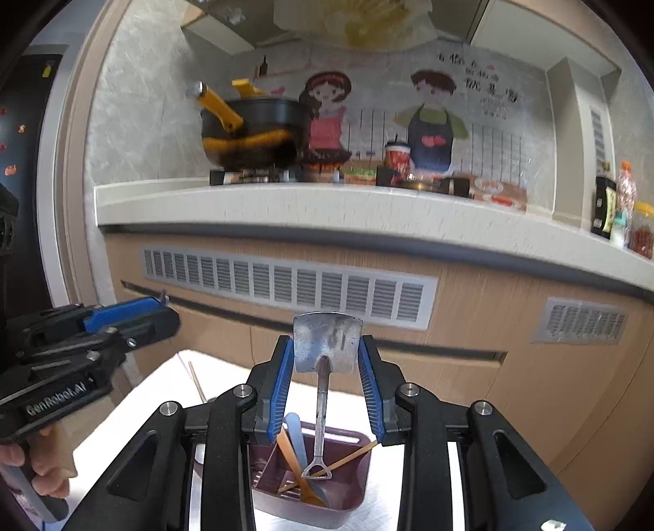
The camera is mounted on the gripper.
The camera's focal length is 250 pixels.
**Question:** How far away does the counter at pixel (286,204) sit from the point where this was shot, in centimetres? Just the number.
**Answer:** 31.5

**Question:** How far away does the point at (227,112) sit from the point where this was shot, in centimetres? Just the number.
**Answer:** 39.6

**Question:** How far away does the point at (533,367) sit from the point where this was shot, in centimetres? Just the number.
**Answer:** 30.6

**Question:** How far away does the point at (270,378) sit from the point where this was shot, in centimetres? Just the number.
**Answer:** 8.9

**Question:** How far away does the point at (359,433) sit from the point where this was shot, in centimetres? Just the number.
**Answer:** 22.6

